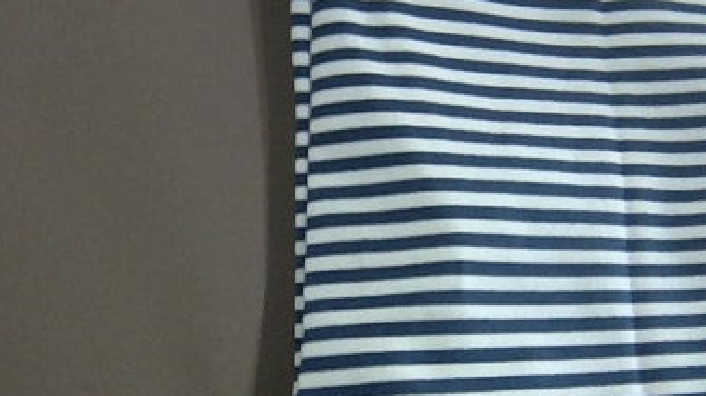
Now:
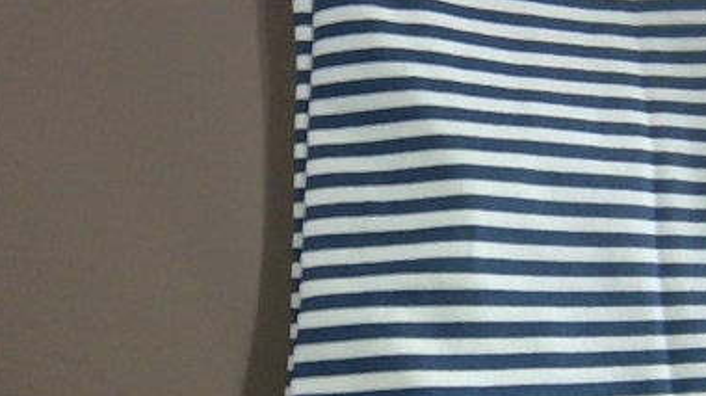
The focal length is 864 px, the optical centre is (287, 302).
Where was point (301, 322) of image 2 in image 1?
[305, 351]
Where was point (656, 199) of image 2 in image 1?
[628, 232]
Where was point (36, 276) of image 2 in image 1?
[55, 307]
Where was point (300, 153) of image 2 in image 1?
[298, 189]
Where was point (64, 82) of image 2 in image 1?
[78, 126]
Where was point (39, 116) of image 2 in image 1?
[56, 158]
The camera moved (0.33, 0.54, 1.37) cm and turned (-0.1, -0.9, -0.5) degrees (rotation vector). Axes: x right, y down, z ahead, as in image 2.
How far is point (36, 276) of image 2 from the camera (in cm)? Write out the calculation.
Match in image 1: (55, 307)
Lens distortion: small
With the camera's turn undone = (55, 307) rotated by (0.1, 0.9, 0.5) degrees = (69, 304)
Shift in x = 69 − 36 = 33 px
Pixels from centre = 69 − 287 = -218 px
Depth = (focal length × move right − pixels from centre × move ahead) / shift = (864 × 0.33 − (-218) × 1.37) / 33 = (285.12 − (-298.66)) / 33 = 583.78 / 33 = 17.7 cm
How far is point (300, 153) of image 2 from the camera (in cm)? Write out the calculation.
Match in image 1: (298, 189)
Lens distortion: small
With the camera's turn undone = (298, 189) rotated by (0.1, 0.9, 0.5) degrees = (313, 188)
Shift in y = 188 − 153 = 35 px
Pixels from centre = 188 − 302 = -114 px
Depth = (focal length × move down − pixels from centre × move ahead) / shift = (864 × 0.54 − (-114) × 1.37) / 35 = (466.56 − (-156.18)) / 35 = 622.74 / 35 = 17.8 cm
